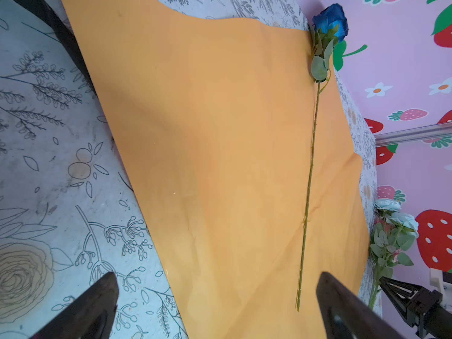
(1) What's the depth to the orange paper at (206,88)?
Solution: 0.213 meters
(2) Which direction, left or right, aligns the end effector with the stem at (298,294)?
Solution: right
(3) How far is the stem at (298,294) beyond where the jaws currently end, along the gripper axis?
Solution: 0.124 meters
